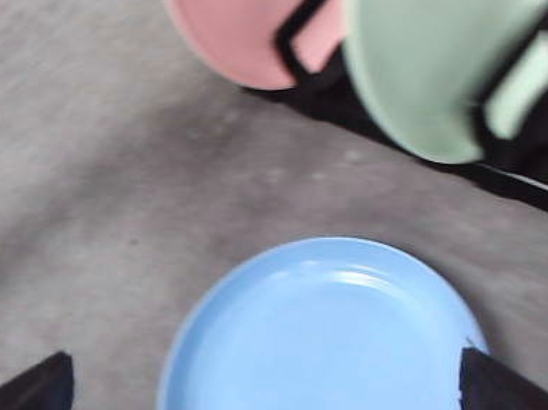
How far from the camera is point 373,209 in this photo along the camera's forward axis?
1.516 feet

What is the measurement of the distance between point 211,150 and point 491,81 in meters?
0.243

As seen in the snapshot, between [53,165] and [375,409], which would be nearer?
[375,409]

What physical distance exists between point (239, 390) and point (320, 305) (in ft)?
0.249

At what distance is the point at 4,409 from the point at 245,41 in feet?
1.470

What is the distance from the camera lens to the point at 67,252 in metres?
0.538

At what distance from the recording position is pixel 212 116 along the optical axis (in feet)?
1.881

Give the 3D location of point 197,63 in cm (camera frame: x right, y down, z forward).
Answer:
(-7.4, -13.6, 62.0)

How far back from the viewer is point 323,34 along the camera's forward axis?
0.531m

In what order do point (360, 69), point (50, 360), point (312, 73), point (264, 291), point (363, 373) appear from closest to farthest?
point (50, 360), point (360, 69), point (363, 373), point (264, 291), point (312, 73)

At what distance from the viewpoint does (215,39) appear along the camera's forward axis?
0.495 metres

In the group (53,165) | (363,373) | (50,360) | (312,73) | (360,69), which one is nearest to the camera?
(50,360)

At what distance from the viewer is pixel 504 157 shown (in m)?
0.421

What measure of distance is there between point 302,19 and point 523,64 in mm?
169

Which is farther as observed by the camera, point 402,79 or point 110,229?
point 110,229

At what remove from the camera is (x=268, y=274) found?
0.437m

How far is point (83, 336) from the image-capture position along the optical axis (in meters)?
0.484

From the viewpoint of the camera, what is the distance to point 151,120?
59.7cm

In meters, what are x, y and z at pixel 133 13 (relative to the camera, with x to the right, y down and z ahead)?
(-0.153, -0.208, 0.702)

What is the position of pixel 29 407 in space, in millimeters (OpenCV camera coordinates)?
(-39, 32, 101)

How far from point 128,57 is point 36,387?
1.958ft

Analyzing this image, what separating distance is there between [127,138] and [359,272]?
278mm

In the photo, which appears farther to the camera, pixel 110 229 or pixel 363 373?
pixel 110 229
